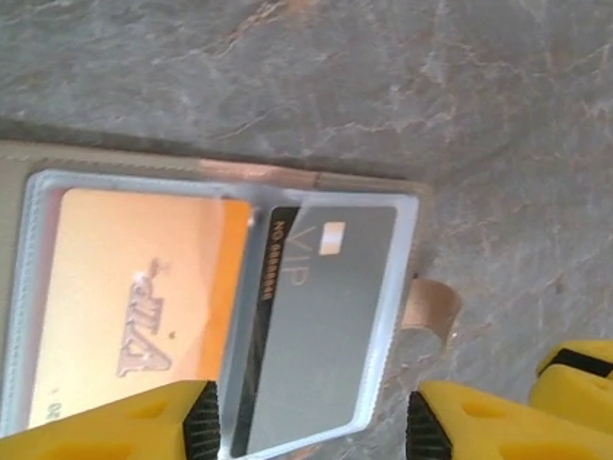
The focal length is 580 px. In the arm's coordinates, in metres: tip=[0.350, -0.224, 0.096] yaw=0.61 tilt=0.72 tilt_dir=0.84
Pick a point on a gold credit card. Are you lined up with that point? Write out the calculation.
Gold credit card: at (145, 269)
Where the gripper would land if lowered straight down: (126, 265)
Offset right in the picture ≈ 0.005 m
Offset up in the picture ≈ -0.002 m
Picture right, in the arm's axes = (cos(yaw), sin(yaw)) = (cos(0.61), sin(0.61)) = (0.820, 0.573)
Picture up, in the arm's axes = (-sin(yaw), cos(yaw)) = (-0.573, 0.820)
Move = offset right × picture right + offset up × picture up = 0.005 × (0.820, 0.573) + (-0.002) × (-0.573, 0.820) = (0.005, 0.001) m
Target = tip + move = (0.350, -0.224) + (0.005, 0.001) = (0.355, -0.223) m
Distance to move = √(0.005² + 0.001²) = 0.005 m
Lined up (within 0.02 m)? 0.005 < 0.02, so yes
